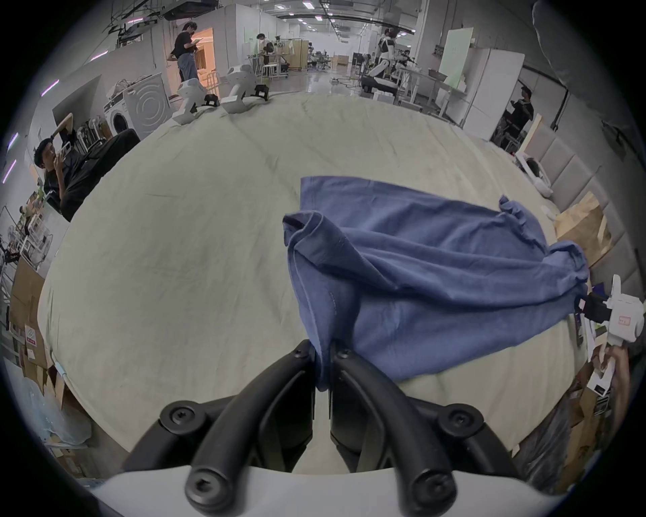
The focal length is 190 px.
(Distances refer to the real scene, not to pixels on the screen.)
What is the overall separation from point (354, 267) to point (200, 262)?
0.171 meters

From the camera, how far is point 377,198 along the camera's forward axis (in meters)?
0.257

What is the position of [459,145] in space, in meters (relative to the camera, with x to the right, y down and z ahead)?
(0.475, -0.397, 0.477)

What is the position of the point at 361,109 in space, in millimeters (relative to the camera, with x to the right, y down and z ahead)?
(133, -518, 520)

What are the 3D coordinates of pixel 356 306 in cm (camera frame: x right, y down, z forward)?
(3.0, 4.2, 16.5)

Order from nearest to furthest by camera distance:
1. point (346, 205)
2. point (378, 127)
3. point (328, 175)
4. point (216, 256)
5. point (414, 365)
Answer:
1. point (414, 365)
2. point (216, 256)
3. point (346, 205)
4. point (328, 175)
5. point (378, 127)

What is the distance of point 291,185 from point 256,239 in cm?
10.3

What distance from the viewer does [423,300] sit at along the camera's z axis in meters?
0.176

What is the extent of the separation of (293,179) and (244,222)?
0.341ft

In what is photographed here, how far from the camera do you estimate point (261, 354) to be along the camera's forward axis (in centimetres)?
15.1

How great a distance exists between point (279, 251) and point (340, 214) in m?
0.087

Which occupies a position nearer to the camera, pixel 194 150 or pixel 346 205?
pixel 346 205

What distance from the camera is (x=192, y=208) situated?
234mm

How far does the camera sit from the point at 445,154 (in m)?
0.397

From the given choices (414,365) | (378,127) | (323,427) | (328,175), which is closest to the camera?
(323,427)

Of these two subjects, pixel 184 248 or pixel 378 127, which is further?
pixel 378 127

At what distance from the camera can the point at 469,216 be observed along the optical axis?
0.873 ft

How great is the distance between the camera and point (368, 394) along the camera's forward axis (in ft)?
0.196

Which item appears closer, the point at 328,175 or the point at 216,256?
the point at 216,256

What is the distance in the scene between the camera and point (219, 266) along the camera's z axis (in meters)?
0.191

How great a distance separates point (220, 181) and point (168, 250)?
0.138m

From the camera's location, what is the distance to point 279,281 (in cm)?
18.8

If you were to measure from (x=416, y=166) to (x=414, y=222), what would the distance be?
0.180 m
